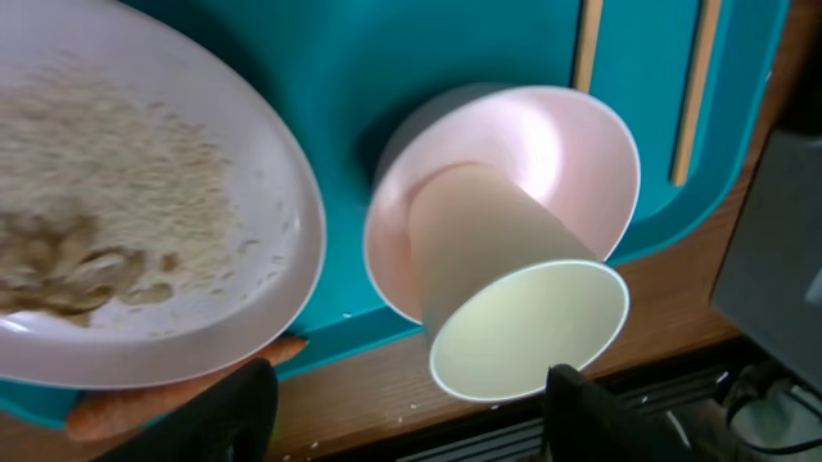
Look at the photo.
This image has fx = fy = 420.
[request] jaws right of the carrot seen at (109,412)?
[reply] yes
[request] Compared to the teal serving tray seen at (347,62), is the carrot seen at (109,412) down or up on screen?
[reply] down
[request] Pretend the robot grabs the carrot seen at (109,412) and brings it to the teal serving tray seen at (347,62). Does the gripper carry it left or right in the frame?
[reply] right
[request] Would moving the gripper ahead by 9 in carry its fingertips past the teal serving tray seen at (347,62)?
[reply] yes
